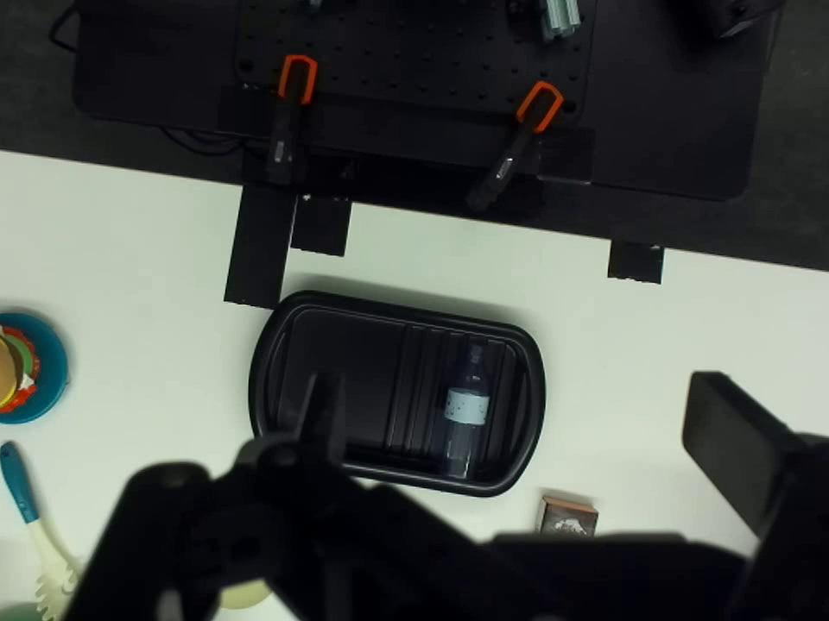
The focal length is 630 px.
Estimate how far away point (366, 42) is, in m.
0.568
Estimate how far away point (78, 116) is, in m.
1.379
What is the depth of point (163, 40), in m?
0.578
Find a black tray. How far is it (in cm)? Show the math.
Location: (384, 343)
Endpoints: (251, 369), (542, 419)
Apparent size = √((542 - 251)² + (419 - 369)²) = 295 px
True size ≈ 25.9 cm
Depth = focal length × true size / apparent size = 630 × 25.9 / 295 = 55.3 cm
